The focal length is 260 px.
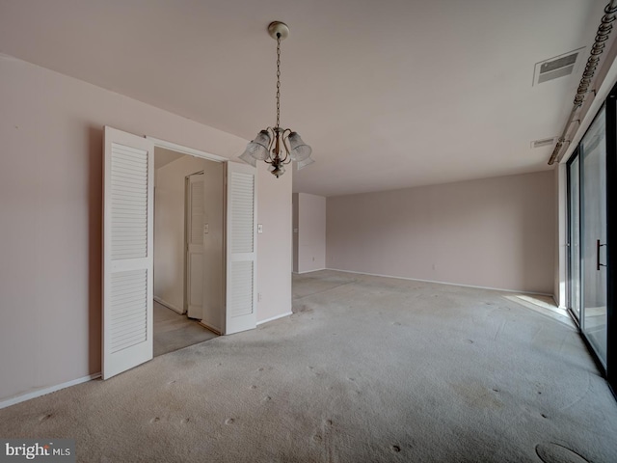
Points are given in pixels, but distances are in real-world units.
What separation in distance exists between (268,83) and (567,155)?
452cm

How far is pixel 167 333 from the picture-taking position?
3283 millimetres

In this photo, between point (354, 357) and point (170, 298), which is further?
point (170, 298)

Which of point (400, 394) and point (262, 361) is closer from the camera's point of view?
point (400, 394)

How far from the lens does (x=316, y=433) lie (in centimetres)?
164

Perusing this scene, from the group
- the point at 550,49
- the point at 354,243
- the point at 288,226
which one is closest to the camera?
the point at 550,49

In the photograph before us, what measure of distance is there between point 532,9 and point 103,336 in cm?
375

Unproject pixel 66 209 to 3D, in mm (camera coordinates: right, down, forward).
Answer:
(-2011, -180, 2145)

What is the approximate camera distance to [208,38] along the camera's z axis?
5.48 ft

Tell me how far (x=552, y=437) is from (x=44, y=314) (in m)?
3.68

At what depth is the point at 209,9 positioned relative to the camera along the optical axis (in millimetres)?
1453

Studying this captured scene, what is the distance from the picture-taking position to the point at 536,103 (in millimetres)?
2516

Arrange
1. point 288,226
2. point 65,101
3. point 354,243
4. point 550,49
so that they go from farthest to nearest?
point 354,243, point 288,226, point 65,101, point 550,49

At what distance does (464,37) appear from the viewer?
5.41 ft

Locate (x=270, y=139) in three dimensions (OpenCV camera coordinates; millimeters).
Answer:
(-273, -660, 1854)

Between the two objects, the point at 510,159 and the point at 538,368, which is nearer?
the point at 538,368

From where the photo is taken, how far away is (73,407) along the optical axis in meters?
1.87

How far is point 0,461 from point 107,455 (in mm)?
599

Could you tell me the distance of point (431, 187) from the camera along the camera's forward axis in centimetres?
659

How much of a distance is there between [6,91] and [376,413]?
3555 mm

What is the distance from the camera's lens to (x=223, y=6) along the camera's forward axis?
4.70 feet

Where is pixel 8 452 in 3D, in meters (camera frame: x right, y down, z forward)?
(-1.77, 1.30, 1.52)

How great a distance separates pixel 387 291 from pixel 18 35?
586 centimetres
